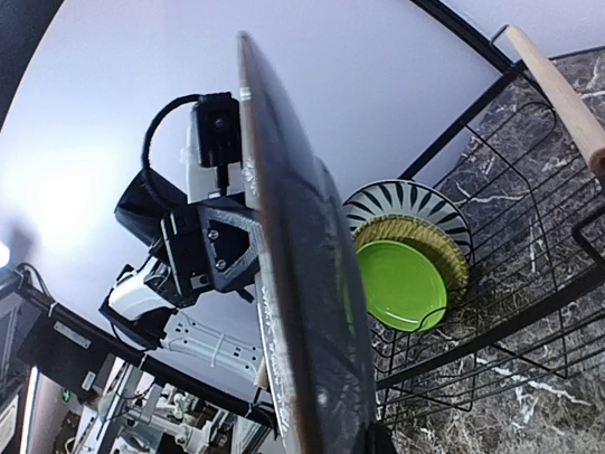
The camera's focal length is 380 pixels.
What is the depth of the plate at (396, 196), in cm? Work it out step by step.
Actual size ≈ 16.7 cm
Opposite edges: (348, 199), (467, 224)
Size in pixels = sqrt((467 - 348)^2 + (224 - 199)^2) = 122 px
Depth = focal length * actual size / size in pixels = 380 * 16.7 / 122 = 52.0 cm
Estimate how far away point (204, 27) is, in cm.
64.6
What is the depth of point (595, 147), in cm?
15.7
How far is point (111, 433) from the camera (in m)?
0.767
